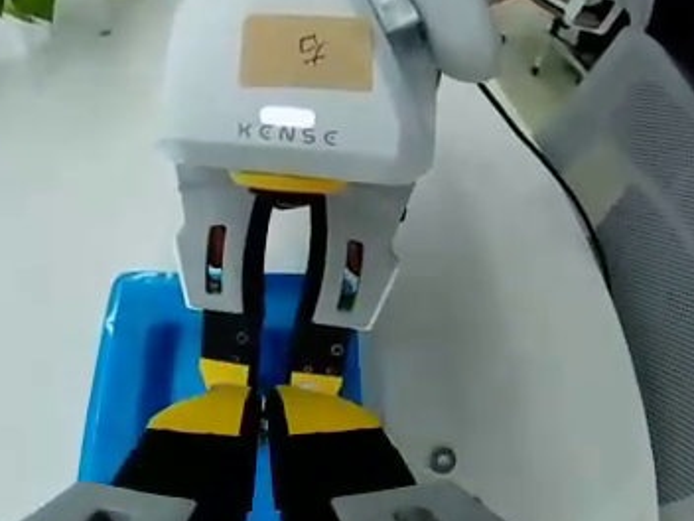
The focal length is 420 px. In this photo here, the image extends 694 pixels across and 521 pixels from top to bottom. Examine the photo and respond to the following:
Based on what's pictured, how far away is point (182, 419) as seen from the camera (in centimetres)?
8.7

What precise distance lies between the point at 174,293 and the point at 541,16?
3163mm

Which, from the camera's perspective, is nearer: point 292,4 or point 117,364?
point 292,4

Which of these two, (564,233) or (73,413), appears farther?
(564,233)

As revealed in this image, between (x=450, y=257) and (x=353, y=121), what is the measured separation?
8.84 inches

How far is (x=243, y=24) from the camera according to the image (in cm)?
7.2

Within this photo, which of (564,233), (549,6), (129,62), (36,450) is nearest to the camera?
(36,450)

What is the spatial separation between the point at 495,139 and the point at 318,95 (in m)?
0.34

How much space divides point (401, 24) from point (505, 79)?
2076 mm

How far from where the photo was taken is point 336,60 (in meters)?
0.07

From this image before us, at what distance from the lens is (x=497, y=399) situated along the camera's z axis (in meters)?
0.24

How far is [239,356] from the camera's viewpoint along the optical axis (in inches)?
6.18

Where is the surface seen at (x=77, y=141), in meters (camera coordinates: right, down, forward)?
(-0.240, -0.103, 0.307)

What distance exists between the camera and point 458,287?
0.907 feet

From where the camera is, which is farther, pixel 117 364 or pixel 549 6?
pixel 549 6

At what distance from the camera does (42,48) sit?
394 mm

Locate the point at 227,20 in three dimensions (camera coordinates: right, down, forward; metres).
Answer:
(-0.023, -0.048, 0.072)

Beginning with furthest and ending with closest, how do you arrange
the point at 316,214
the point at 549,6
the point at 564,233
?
1. the point at 549,6
2. the point at 564,233
3. the point at 316,214

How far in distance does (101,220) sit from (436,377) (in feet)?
0.83

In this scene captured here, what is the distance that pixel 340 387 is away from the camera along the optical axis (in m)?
0.18

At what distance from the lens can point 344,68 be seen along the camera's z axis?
0.07m

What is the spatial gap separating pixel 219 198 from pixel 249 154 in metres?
0.07

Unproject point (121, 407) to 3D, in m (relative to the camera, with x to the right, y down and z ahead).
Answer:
(-0.106, 0.077, 0.176)
